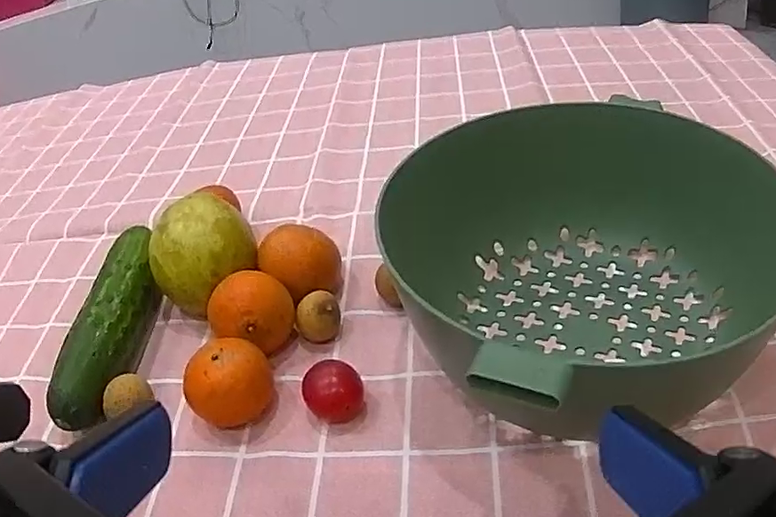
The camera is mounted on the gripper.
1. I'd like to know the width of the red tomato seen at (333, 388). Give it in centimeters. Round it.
About 3 centimeters
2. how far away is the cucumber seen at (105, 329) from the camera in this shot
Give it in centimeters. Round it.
About 31 centimeters
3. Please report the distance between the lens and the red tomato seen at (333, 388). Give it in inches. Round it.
About 11 inches
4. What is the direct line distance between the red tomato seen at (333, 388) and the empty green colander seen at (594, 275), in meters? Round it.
About 0.14 meters
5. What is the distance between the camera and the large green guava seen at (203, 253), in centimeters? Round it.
About 32 centimeters
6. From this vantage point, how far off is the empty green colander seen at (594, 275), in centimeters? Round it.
About 32 centimeters
